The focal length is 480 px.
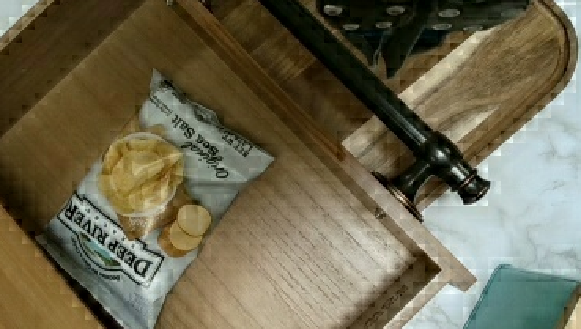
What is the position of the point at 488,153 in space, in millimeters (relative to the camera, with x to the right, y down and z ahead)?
(173, -10, 425)

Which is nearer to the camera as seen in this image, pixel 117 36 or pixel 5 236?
pixel 5 236

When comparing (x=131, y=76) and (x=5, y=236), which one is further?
(x=131, y=76)

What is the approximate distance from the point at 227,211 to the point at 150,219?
0.069 meters

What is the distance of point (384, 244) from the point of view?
16.07 inches

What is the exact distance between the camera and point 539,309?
0.331m

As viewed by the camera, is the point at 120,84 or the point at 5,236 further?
the point at 120,84

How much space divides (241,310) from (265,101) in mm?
178

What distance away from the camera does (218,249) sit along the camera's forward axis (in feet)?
1.359

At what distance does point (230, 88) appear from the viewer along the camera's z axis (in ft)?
1.403

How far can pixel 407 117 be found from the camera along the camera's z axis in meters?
0.365

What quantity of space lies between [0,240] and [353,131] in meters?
0.284

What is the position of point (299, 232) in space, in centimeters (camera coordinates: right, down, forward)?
(0.8, 5.7, 41.3)

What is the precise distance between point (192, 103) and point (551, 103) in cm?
31.9

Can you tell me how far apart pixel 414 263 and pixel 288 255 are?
4.06 inches

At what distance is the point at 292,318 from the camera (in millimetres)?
407

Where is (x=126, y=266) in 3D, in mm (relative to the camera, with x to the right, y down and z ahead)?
(-126, 79, 377)

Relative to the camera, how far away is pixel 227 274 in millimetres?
412

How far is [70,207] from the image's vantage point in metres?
0.397

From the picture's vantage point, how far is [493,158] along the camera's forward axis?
439mm
